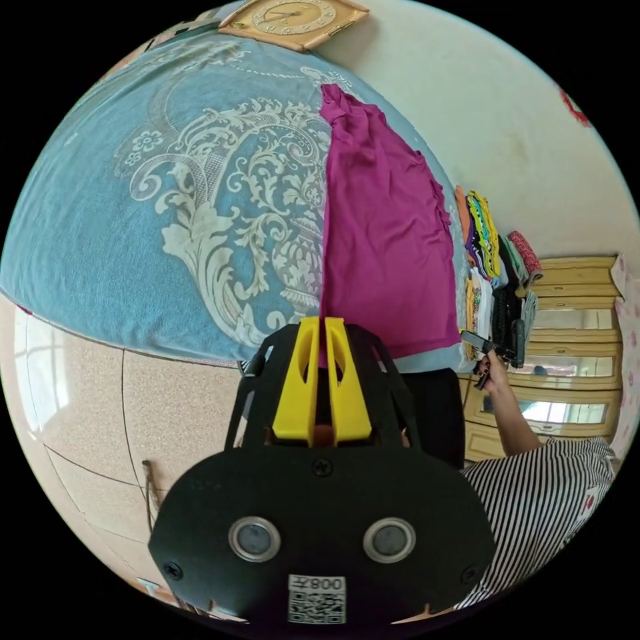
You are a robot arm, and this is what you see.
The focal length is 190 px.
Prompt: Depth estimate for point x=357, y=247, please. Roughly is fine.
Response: 0.29 meters

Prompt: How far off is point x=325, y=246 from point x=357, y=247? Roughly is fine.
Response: 0.07 meters

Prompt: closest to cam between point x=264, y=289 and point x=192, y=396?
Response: point x=264, y=289

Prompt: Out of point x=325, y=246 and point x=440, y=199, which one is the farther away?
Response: point x=440, y=199

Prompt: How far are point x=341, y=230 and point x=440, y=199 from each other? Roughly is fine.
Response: 0.70 meters

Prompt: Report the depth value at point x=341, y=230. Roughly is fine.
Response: 0.27 meters

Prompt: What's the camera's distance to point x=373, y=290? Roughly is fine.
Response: 0.31 meters

